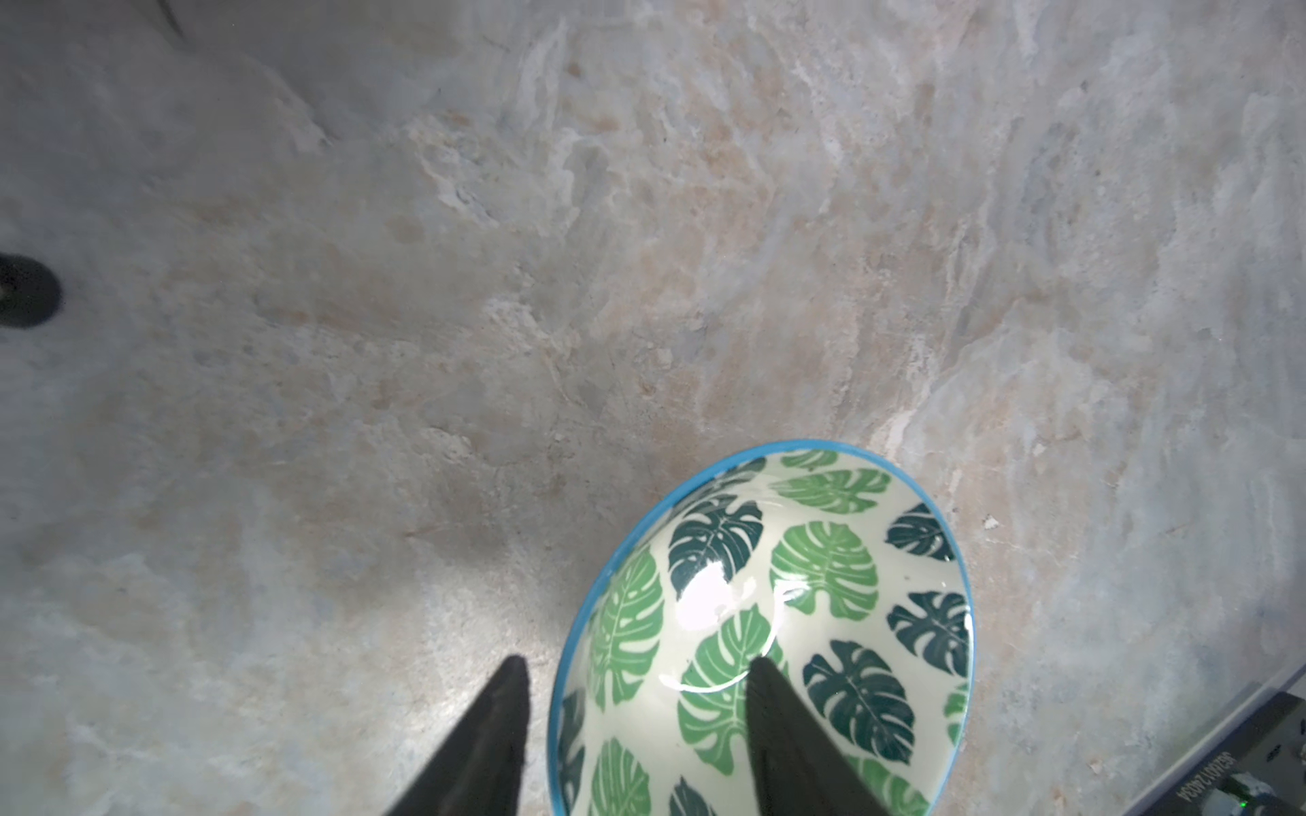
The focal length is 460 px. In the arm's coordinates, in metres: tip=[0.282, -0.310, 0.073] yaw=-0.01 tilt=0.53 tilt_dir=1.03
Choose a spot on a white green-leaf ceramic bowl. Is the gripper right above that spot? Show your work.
White green-leaf ceramic bowl: pixel (796, 559)
Going straight down, the gripper lands at: (585, 576)
Offset right in the picture: about 0.072 m
Offset up in the picture: about 0.003 m
Picture right, in the arm's axes = (cos(yaw), sin(yaw)) = (cos(-0.01), sin(-0.01)) = (1.000, -0.010)
Picture up, in the arm's axes = (-sin(yaw), cos(yaw)) = (0.010, 1.000)
Move = offset right * picture right + offset up * picture up = 0.072 * (1.000, -0.010) + 0.003 * (0.010, 1.000) = (0.072, 0.002) m
Target = tip + move = (0.282, -0.310) + (0.072, 0.002) = (0.354, -0.308) m
Distance to move = sqrt(0.072^2 + 0.002^2) = 0.072 m
Lined up (within 0.02 m)? 0.072 >= 0.02, so no
